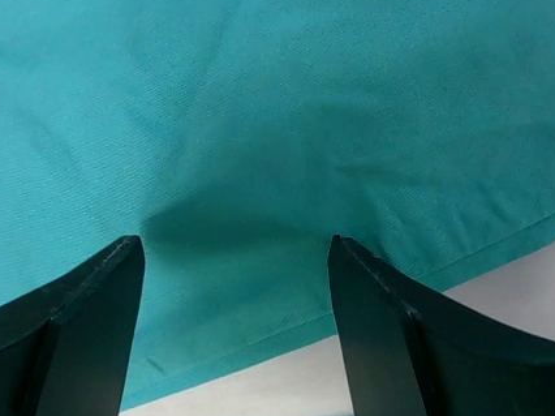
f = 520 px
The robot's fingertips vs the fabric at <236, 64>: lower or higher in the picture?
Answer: Lower.
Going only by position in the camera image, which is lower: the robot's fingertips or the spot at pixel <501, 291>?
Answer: The spot at pixel <501, 291>.
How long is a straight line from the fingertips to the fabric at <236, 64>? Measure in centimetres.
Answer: 5.2 cm.
